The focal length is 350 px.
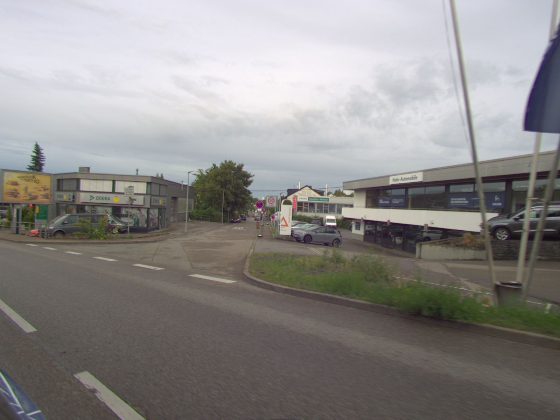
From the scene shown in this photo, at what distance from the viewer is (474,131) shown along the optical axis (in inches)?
257

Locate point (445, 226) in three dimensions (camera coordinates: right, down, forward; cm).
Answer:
(1235, 120, 2592)

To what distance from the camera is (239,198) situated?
229ft

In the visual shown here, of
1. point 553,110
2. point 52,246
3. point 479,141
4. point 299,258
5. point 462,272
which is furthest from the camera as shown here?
point 52,246

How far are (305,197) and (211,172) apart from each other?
831 inches

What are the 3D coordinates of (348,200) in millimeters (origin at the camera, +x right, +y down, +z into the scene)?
(15325, -2165, 77392)

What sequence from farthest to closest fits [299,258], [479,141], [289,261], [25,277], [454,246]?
[454,246], [299,258], [289,261], [25,277], [479,141]

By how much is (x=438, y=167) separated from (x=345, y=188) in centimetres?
1873

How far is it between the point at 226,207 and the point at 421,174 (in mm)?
47112

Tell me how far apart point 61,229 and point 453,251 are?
26.7 meters

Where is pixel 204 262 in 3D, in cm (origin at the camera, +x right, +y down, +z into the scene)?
(-232, 158, 1082)

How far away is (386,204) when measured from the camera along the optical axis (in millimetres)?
38104

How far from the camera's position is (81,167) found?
45426mm

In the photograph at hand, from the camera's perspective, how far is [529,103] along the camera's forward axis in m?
5.07

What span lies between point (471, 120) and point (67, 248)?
53.6ft

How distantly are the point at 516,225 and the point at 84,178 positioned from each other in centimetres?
4035

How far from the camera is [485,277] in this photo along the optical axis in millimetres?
12507

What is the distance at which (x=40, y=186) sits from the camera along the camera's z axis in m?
31.7

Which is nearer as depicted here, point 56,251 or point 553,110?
point 553,110

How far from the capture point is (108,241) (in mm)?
19323

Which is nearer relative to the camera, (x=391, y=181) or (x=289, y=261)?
(x=289, y=261)

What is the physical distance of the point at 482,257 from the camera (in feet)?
60.2

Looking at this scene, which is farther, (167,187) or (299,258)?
(167,187)
